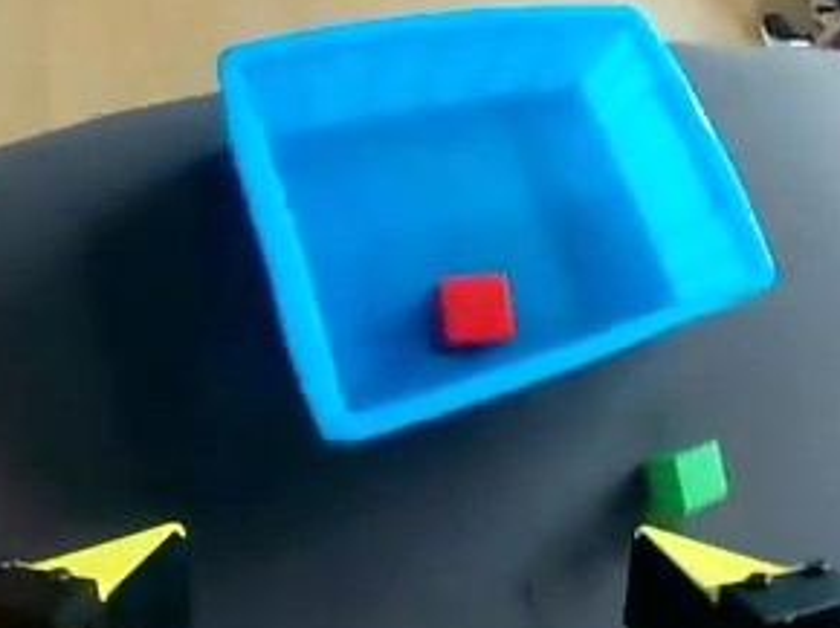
- true width of the red cube at pixel (470, 311): 4 cm
- depth reading for the red cube at pixel (470, 311): 26 cm
- estimated 3D distance, the red cube at pixel (470, 311) to the green cube at pixel (687, 476): 14 cm
